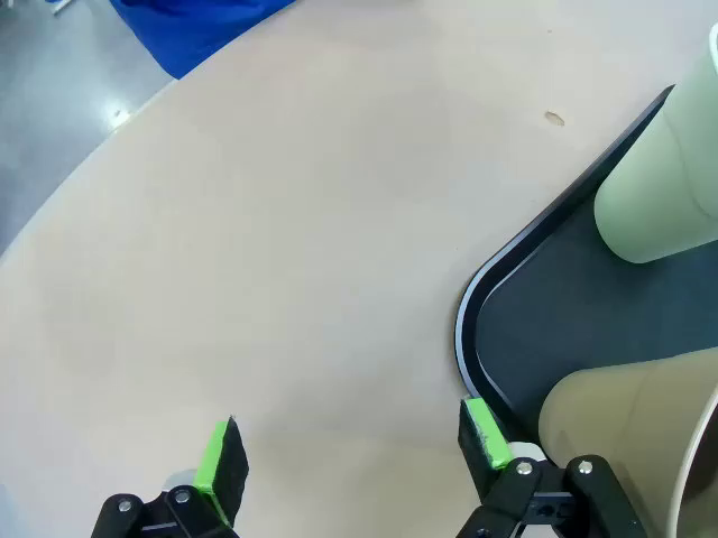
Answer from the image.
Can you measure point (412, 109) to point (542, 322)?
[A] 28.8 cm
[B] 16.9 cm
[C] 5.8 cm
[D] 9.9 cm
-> [B] 16.9 cm
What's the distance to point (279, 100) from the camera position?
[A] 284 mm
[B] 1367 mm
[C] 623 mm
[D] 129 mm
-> [A] 284 mm
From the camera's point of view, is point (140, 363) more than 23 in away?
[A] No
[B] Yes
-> [A] No
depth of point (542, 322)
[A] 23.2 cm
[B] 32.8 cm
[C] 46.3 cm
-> [A] 23.2 cm
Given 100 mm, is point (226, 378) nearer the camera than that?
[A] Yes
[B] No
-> [B] No
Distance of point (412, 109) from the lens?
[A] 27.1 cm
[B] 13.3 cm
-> [A] 27.1 cm
